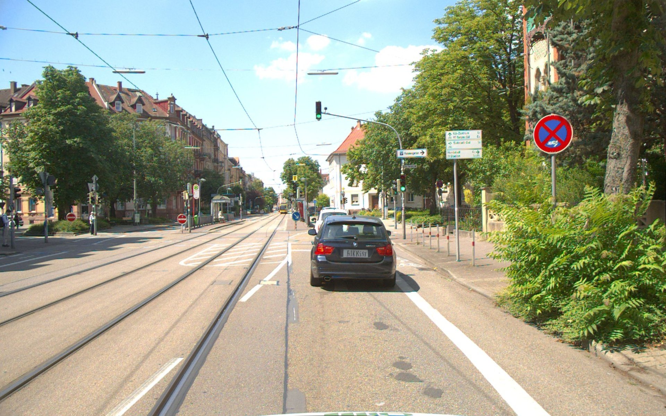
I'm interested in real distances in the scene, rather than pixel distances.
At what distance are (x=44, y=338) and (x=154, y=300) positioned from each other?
9.63 ft

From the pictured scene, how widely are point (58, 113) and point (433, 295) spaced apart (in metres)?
43.4

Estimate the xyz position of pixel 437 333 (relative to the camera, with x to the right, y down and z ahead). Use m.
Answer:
(1.25, 1.55, 7.03)

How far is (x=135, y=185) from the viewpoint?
60.7m

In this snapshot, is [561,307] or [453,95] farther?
[453,95]

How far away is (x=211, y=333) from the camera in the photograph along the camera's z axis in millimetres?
7045

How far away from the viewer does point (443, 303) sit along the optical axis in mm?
9606

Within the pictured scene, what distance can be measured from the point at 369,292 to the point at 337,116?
17.8 metres

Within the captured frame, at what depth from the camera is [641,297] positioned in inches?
264

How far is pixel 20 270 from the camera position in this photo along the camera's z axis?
666 inches

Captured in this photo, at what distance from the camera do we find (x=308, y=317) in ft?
26.6

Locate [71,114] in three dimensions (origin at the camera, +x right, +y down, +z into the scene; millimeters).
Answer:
(-21986, -7061, 46202)

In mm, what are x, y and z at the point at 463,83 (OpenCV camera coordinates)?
(7399, -6846, 33162)

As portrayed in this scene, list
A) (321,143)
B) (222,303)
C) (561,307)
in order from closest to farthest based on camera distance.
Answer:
(561,307), (222,303), (321,143)

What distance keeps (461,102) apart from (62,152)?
1289 inches

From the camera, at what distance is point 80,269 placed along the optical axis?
51.4ft

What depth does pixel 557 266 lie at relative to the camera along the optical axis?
24.3ft

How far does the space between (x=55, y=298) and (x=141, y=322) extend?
11.7ft

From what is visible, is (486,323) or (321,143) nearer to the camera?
(486,323)

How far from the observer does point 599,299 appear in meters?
6.42

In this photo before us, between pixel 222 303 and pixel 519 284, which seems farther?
pixel 222 303

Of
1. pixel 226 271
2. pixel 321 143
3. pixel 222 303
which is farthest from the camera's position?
pixel 321 143

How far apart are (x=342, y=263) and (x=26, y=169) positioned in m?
44.4
